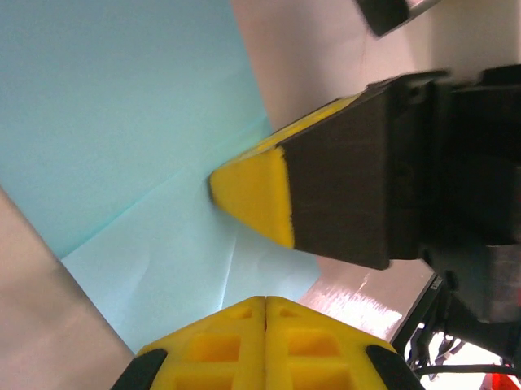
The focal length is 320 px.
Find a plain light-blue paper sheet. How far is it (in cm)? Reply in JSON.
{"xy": [129, 97], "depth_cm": 10.3}
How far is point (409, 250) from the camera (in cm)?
11.1
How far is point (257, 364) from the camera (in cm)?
6.0
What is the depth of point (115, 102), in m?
0.101
